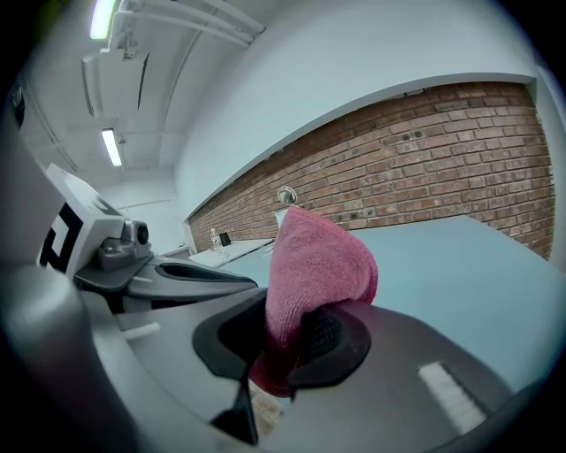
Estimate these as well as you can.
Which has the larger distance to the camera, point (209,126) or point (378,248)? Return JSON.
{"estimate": "point (209,126)"}
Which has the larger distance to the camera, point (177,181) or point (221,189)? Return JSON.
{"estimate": "point (177,181)"}
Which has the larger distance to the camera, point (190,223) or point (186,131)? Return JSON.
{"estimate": "point (190,223)"}
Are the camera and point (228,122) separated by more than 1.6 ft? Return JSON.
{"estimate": true}
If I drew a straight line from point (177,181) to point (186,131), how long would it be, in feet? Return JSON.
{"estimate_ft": 4.6}
